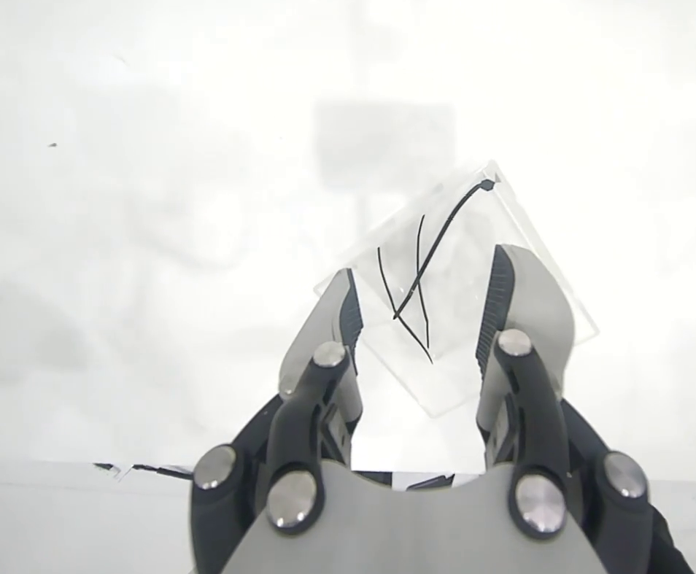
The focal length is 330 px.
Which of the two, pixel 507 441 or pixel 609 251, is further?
pixel 609 251

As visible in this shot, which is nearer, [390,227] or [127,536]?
[390,227]

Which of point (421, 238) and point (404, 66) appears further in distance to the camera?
point (421, 238)

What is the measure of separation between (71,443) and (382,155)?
317 mm

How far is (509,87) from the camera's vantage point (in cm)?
13.1

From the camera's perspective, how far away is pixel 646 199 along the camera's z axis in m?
0.134

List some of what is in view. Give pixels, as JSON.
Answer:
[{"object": "clear tray", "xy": [516, 215]}]

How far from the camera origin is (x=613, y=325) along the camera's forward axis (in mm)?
166

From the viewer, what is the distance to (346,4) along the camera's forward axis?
13.5 centimetres

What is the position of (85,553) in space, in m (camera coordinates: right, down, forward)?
(-1.114, 1.173, 1.799)

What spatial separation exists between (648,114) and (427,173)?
0.106 m

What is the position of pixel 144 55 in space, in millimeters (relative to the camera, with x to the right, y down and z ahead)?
(-88, -106, 166)

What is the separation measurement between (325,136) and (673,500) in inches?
66.46

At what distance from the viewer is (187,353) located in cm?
24.5

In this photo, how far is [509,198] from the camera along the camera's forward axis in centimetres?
15.2

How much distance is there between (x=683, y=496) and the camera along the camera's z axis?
97.5cm

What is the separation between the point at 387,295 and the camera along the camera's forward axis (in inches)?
7.59

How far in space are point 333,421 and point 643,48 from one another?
0.188m
